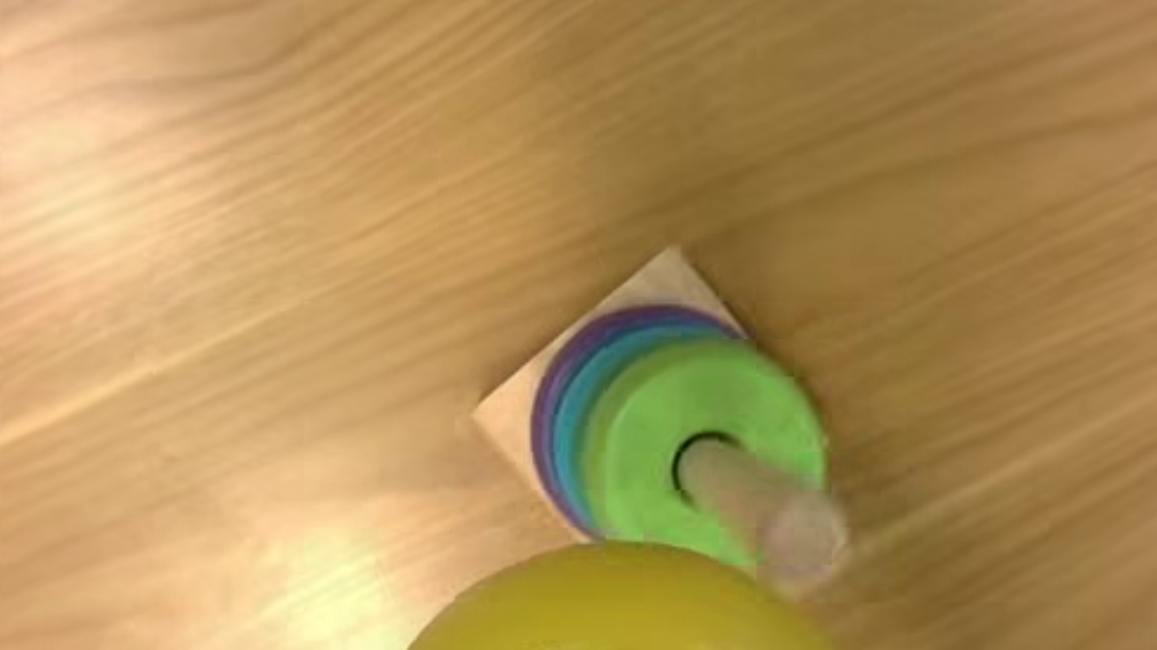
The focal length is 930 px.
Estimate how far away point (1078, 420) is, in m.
0.330
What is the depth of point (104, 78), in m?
0.288
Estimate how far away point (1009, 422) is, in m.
0.328
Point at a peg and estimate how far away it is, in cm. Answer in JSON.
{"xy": [792, 528], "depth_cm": 13.0}
